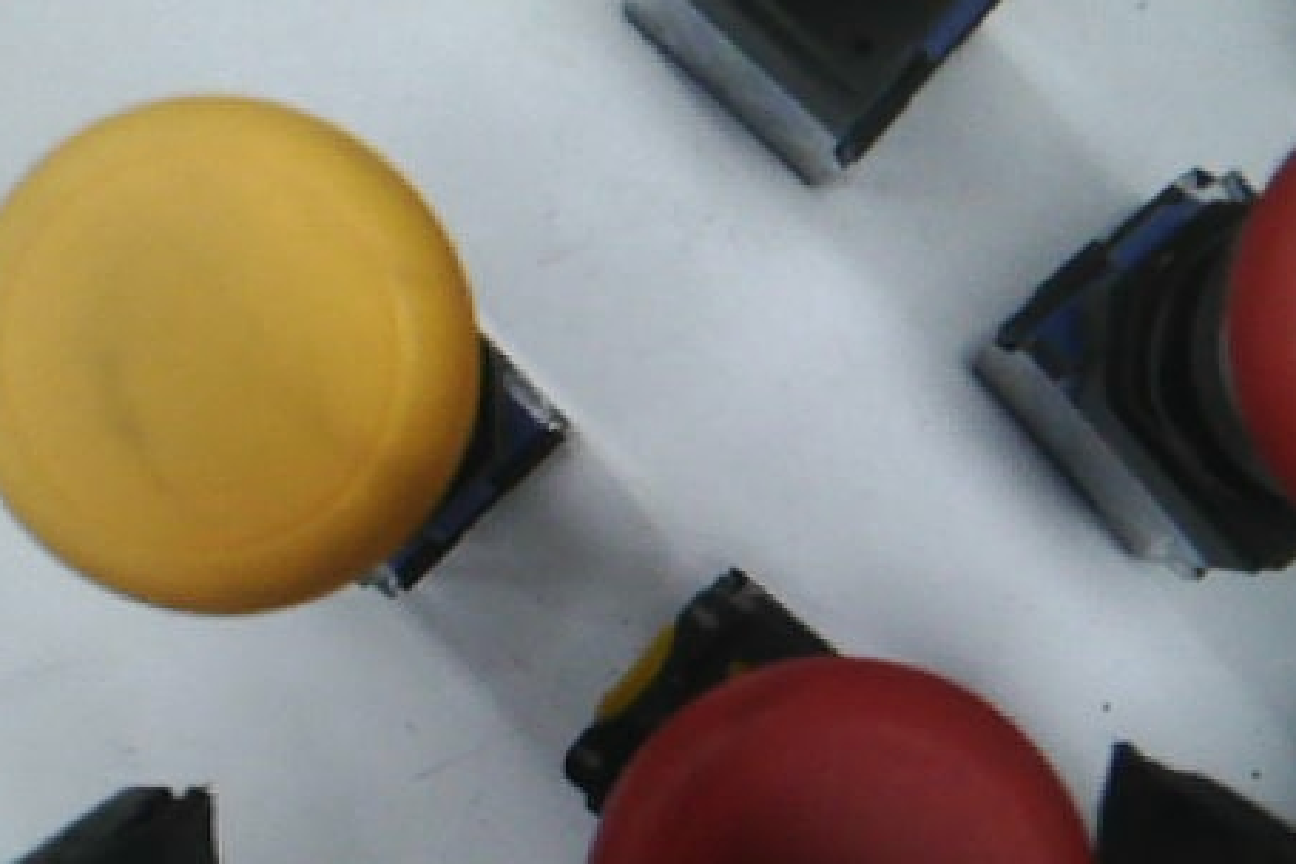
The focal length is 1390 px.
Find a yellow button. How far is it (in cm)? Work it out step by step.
Pixel: (217, 342)
Endpoints: (218, 98), (218, 609)
Size in pixels = 609 - 98 = 511 px
Real size ~ 3.7 cm
Distance from the camera = focal length * real size / size in pixels = 1390 * 3.7 / 511 = 10.1 cm
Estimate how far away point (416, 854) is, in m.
0.18
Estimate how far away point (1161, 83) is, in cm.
17.3
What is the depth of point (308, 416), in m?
0.10
